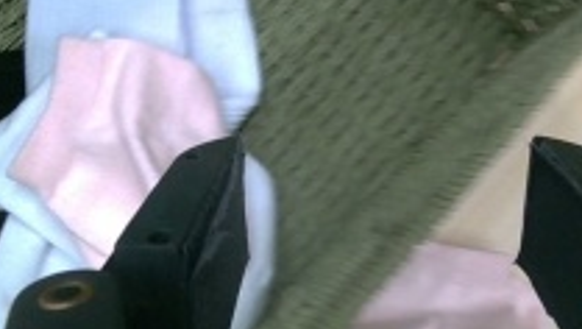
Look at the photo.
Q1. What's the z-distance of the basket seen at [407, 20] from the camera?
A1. Approximately 12.4 inches.

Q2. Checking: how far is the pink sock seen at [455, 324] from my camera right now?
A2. Approximately 12.1 inches.

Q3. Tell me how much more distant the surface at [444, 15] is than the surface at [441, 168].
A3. Approximately 3.5 inches.

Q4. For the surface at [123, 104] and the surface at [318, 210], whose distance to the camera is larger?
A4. The surface at [318, 210].

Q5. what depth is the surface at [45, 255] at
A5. Approximately 10.3 inches.

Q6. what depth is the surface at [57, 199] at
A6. Approximately 9.9 inches.

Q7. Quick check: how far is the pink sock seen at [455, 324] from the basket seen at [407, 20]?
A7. Approximately 6.3 inches.

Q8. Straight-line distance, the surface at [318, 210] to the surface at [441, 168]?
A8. Approximately 3.3 inches.

